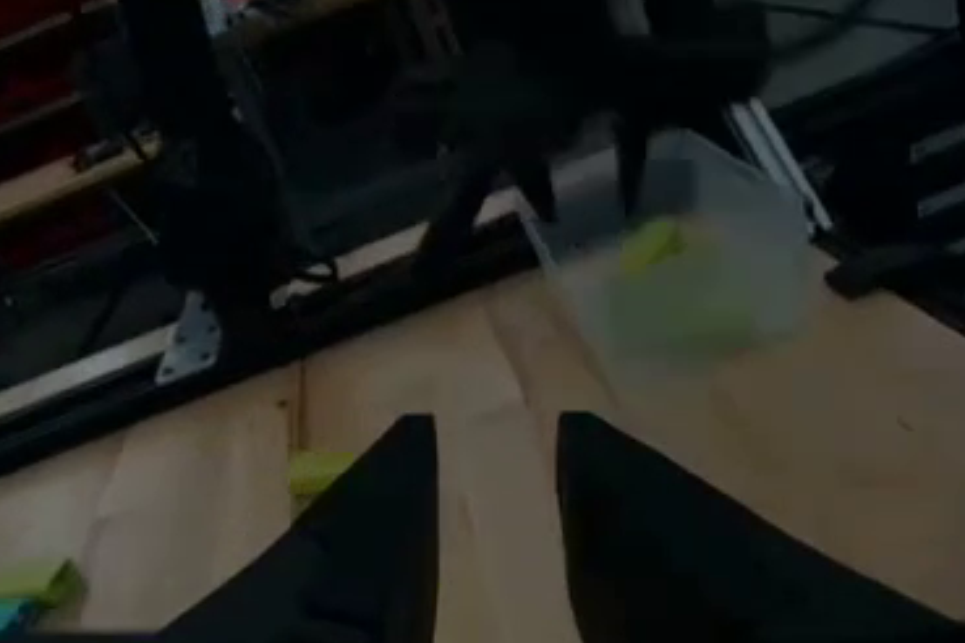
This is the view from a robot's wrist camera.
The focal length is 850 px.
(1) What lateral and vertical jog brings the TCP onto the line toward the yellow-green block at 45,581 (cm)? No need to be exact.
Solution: Left by 22 cm, down by 25 cm.
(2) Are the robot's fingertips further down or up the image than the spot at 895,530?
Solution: Up.
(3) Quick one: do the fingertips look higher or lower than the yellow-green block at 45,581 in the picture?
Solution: Higher.
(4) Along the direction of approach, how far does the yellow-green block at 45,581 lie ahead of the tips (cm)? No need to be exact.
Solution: 28 cm.
